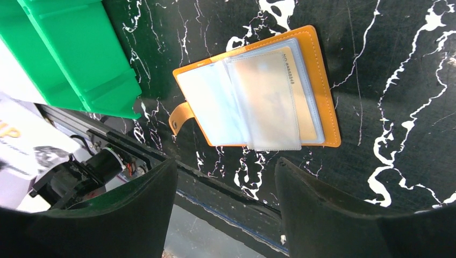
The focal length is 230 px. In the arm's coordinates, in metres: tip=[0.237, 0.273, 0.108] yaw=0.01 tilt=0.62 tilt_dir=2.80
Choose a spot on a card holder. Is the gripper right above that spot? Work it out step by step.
Card holder: pixel (260, 107)
Spot straight below the gripper: (278, 103)
Offset right in the picture ~ -0.016 m
Offset up in the picture ~ -0.010 m
Picture right, in the arm's axes = (cos(yaw), sin(yaw)) = (cos(0.01), sin(0.01)) = (1.000, 0.010)
Picture up, in the arm's axes = (-sin(yaw), cos(yaw)) = (-0.010, 1.000)
Move = offset right * picture right + offset up * picture up = -0.016 * (1.000, 0.010) + (-0.010) * (-0.010, 1.000) = (-0.016, -0.010) m
Target = tip + move = (0.237, 0.273) + (-0.016, -0.010) = (0.221, 0.263) m
Distance to move = sqrt((-0.016)**2 + (-0.010)**2) = 0.019 m
Lined up (within 0.02 m)? 0.019 < 0.02, so yes
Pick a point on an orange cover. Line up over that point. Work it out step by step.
Orange cover: pixel (304, 34)
Spot straight below the gripper: (278, 103)
Offset right in the picture ~ 0.012 m
Offset up in the picture ~ 0.060 m
Picture right, in the arm's axes = (cos(yaw), sin(yaw)) = (cos(0.01), sin(0.01)) = (1.000, 0.010)
Picture up, in the arm's axes = (-sin(yaw), cos(yaw)) = (-0.010, 1.000)
Move = offset right * picture right + offset up * picture up = 0.012 * (1.000, 0.010) + 0.060 * (-0.010, 1.000) = (0.011, 0.060) m
Target = tip + move = (0.237, 0.273) + (0.011, 0.060) = (0.248, 0.333) m
Distance to move = sqrt(0.011**2 + 0.060**2) = 0.061 m
Lined up before the move (within 0.02 m)? 0.061 >= 0.02, so no
